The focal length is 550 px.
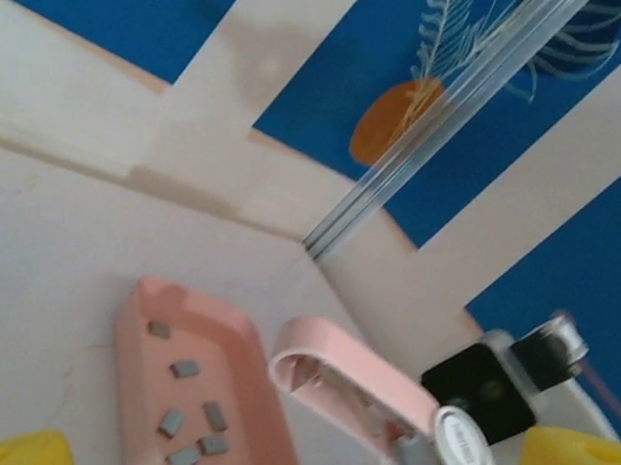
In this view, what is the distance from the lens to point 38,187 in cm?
50.1

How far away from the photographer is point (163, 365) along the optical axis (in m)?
0.444

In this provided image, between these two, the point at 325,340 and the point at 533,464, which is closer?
the point at 533,464

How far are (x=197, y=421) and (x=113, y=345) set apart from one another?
8.9cm

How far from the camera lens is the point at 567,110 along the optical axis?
75.1 cm

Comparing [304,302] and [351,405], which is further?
[304,302]

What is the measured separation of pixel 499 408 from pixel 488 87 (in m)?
0.667

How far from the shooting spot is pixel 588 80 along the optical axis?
2.443ft

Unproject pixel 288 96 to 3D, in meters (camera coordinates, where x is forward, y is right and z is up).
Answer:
(0.672, -0.027, 0.165)

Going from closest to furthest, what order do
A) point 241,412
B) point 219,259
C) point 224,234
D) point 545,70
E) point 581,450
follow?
point 581,450, point 241,412, point 219,259, point 224,234, point 545,70

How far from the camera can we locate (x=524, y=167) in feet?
2.515

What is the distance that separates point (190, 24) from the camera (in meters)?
0.538

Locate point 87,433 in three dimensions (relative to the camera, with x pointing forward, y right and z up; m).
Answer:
(0.346, -0.146, -0.132)

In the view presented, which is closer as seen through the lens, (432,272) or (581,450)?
(581,450)

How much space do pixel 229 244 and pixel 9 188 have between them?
0.285 meters

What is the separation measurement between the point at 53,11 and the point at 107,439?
0.356m

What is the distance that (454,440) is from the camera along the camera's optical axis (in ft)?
0.568

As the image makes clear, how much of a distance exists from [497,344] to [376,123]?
0.593 meters

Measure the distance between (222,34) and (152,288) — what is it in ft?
0.910

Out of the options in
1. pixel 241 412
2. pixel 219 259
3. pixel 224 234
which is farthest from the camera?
pixel 224 234

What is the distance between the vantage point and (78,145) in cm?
56.6

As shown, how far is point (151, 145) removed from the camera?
24.18 inches

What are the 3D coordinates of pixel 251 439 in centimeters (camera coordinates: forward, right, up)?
(44.1, -4.9, -17.0)
